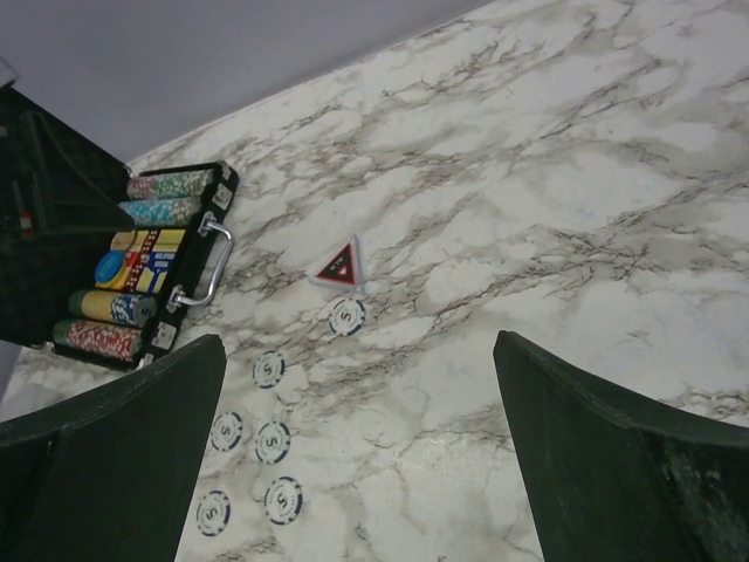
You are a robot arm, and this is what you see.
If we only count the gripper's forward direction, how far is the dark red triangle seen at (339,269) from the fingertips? 243 millimetres forward.
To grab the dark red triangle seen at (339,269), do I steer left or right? Confirmed: left.
